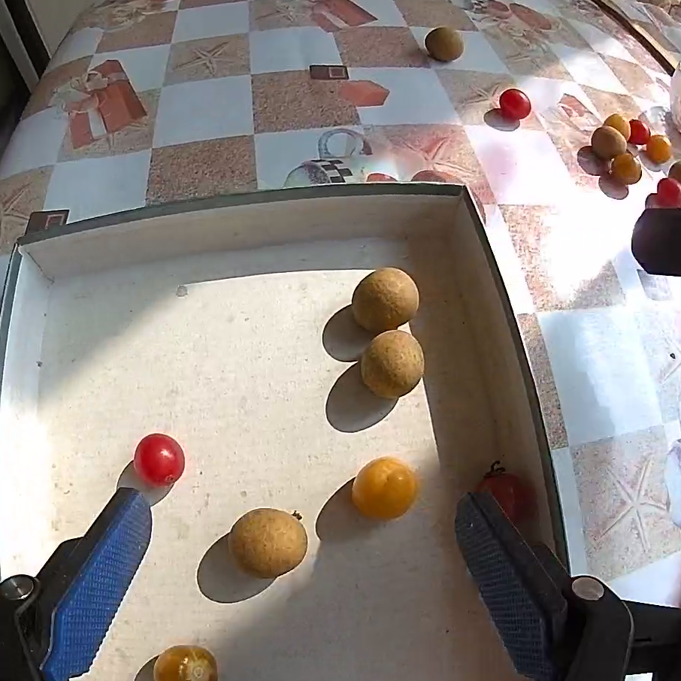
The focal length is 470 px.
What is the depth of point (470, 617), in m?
0.157
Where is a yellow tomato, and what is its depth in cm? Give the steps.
Location: (383, 488)
Endpoints: (360, 513), (409, 465)
Span in pixels = √((409 - 360)² + (513 - 465)²) = 69 px
Physical span ≈ 2.5 cm
Distance from the camera = focal length × physical span / span in pixels = 470 × 2.5 / 69 = 17.0 cm
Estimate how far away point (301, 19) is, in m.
0.297
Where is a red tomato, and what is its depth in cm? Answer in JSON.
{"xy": [158, 458], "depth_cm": 16.3}
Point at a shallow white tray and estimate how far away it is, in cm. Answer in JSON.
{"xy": [13, 382], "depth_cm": 17.2}
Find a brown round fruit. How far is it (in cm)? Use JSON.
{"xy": [267, 543], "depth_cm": 14.7}
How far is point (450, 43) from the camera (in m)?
0.257
